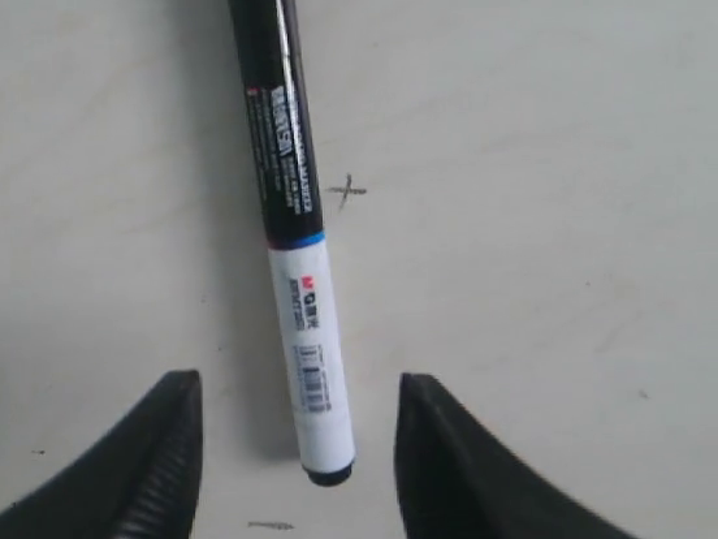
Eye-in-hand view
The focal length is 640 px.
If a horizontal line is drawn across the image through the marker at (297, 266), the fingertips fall below it.
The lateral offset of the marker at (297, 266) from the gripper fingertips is 2 mm left.
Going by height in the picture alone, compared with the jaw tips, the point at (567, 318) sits higher.
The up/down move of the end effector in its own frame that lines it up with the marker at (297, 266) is 14 mm up.
